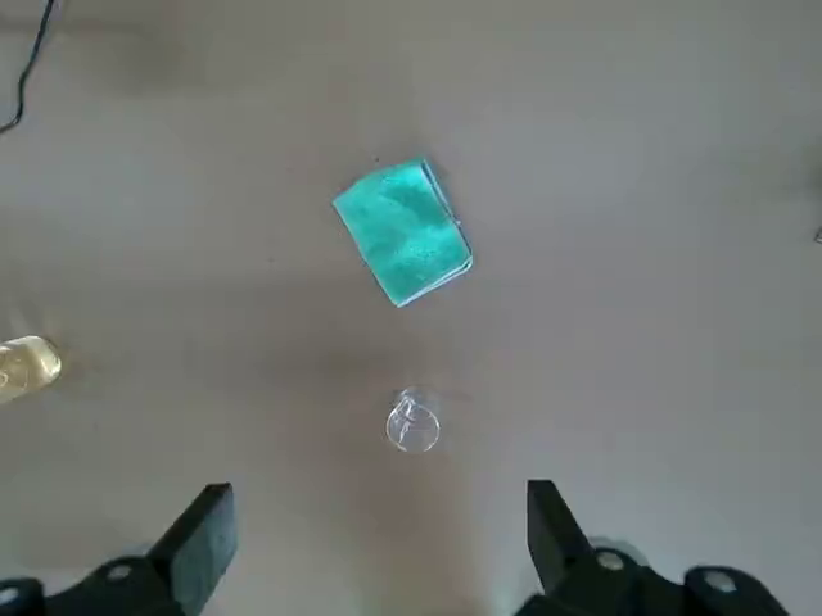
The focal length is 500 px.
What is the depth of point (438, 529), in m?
0.658
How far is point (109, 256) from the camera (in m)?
0.625
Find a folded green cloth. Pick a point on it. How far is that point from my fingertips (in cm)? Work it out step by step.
Where the fingertips would meet: at (385, 484), depth ≈ 15.6 cm
Folded green cloth: at (401, 232), depth ≈ 57.2 cm
Ahead = object depth − fingertip depth = 57.2 − 15.6 = 41.6 cm
Right of the fingertips ≈ -0.5 cm
Down from the fingertips ≈ -14.3 cm
Straight-line distance = √(ahead² + right² + down²) = √(41.6² + (-0.5)² + (-14.3)²) = 44.0 cm
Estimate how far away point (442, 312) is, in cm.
60.2
